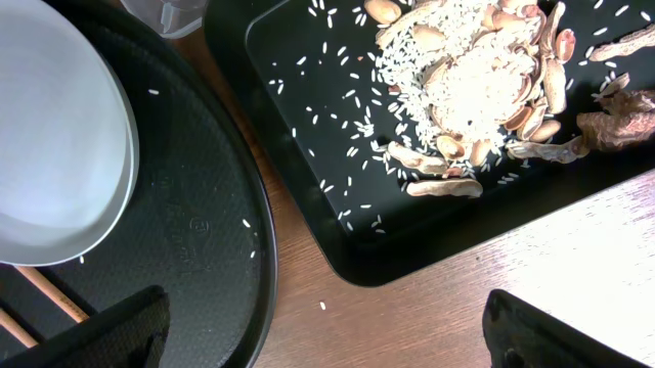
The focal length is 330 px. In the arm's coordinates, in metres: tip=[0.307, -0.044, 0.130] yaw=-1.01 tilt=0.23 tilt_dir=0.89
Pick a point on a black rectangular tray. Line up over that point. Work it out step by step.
Black rectangular tray: pixel (262, 32)
Going straight down, the gripper lands at: (340, 193)
Error right in the image ≈ -0.050 m
Error up in the image ≈ 0.103 m
Image right, in the arm's axes = (cos(yaw), sin(yaw)) = (cos(-1.01), sin(-1.01)) = (0.532, -0.847)
Image up, in the arm's axes = (-sin(yaw), cos(yaw)) = (0.847, 0.532)
Move = error right · image right + error up · image up = -0.050 · (0.532, -0.847) + 0.103 · (0.847, 0.532) = (0.061, 0.097) m
Goal = tip + move = (0.307, -0.044) + (0.061, 0.097) = (0.368, 0.053) m
Length of the move = √(0.061² + 0.097²) = 0.115 m
Lined up before moving (within 0.02 m)? 0.115 ≥ 0.02, so no
